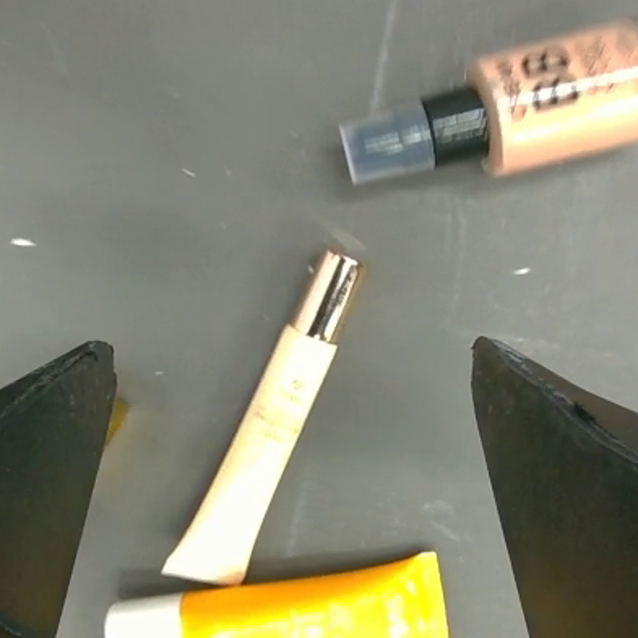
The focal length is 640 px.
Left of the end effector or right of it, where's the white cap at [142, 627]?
Left
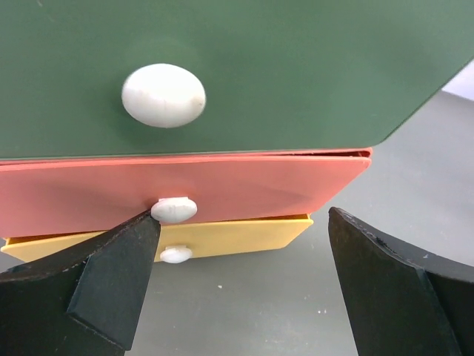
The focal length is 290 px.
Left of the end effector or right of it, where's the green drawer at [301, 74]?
Right
